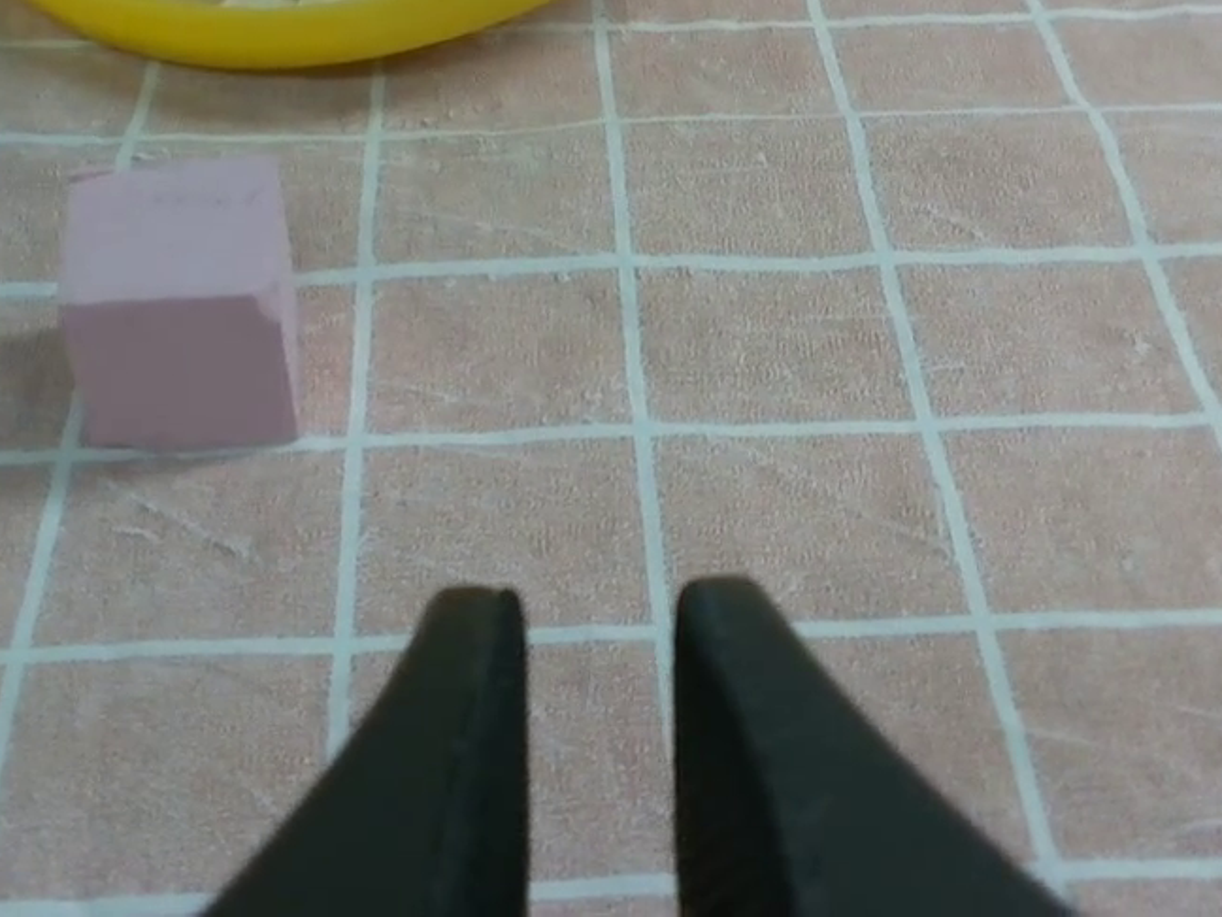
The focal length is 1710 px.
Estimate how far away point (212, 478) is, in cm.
28.1
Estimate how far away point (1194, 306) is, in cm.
30.6
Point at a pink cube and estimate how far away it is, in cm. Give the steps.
Pixel: (174, 244)
Endpoints: (168, 165), (188, 449)
Apparent size = √((188 - 168)² + (449 - 165)²) = 285 px
True size ≈ 4.7 cm
Distance from the camera = focal length · true size / apparent size = 1710 · 4.7 / 285 = 28.2 cm
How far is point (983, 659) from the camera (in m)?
0.25
